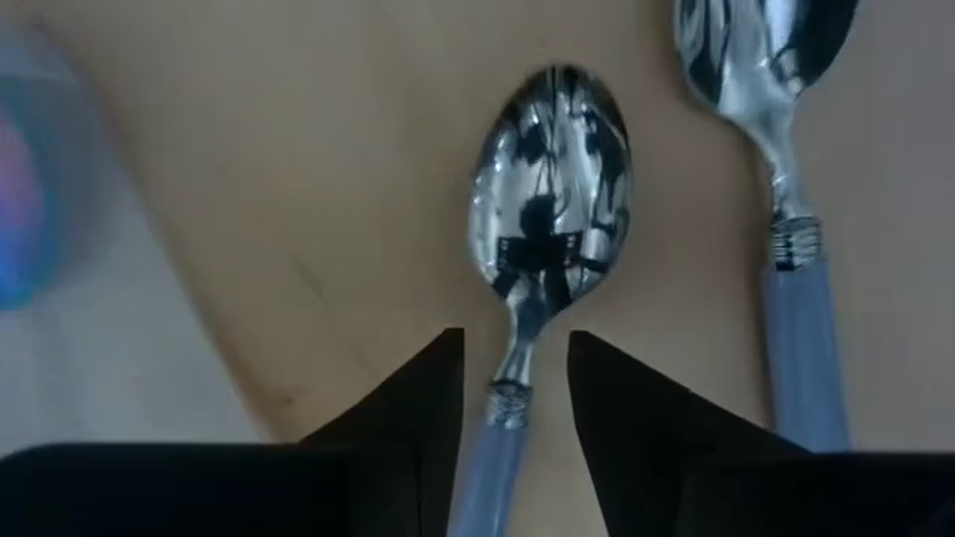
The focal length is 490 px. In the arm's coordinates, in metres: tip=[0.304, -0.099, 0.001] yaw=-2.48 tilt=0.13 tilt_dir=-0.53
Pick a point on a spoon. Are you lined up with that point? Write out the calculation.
Spoon: at (548, 221)
Spot straight below the gripper: (525, 355)
Error right in the picture: about 0.004 m
Error up in the picture: about 0.031 m
Picture right, in the arm's axes = (cos(yaw), sin(yaw)) = (cos(-2.48), sin(-2.48)) = (-0.789, -0.614)
Picture up, in the arm's axes = (-sin(yaw), cos(yaw)) = (0.614, -0.789)
Move = error right * picture right + error up * picture up = 0.004 * (-0.789, -0.614) + 0.031 * (0.614, -0.789) = (0.016, -0.027) m
Target = tip + move = (0.304, -0.099) + (0.016, -0.027) = (0.320, -0.126) m
Length of the move = sqrt(0.016^2 + (-0.027)^2) = 0.031 m
Lined up (within 0.02 m)? 0.031 >= 0.02, so no
